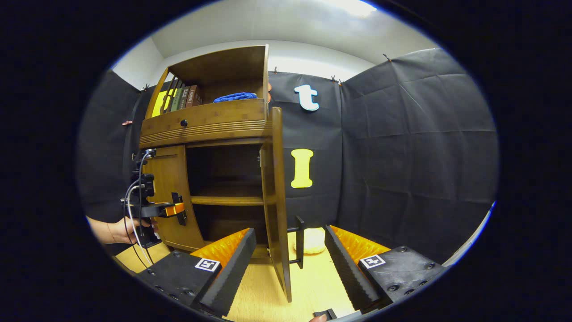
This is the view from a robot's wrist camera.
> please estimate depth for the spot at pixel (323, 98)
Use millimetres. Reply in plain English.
The range from the camera to the spot at pixel (323, 98) is 1013 millimeters.
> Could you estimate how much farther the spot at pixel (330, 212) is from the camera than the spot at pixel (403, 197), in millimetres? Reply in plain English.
The difference in camera distance, the spot at pixel (330, 212) minus the spot at pixel (403, 197), is 483 millimeters.
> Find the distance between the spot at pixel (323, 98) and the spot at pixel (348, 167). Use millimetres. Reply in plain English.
Measured in 3D, the distance from the spot at pixel (323, 98) to the spot at pixel (348, 167) is 650 millimeters.
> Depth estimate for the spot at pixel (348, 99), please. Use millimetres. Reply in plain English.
Measured from the camera, the spot at pixel (348, 99) is 954 millimeters away.
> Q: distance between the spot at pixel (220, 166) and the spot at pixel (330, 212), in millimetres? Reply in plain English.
The distance separating the spot at pixel (220, 166) and the spot at pixel (330, 212) is roughly 877 millimeters.
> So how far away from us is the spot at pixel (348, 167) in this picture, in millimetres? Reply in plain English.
The photo places the spot at pixel (348, 167) at a depth of 985 millimeters.
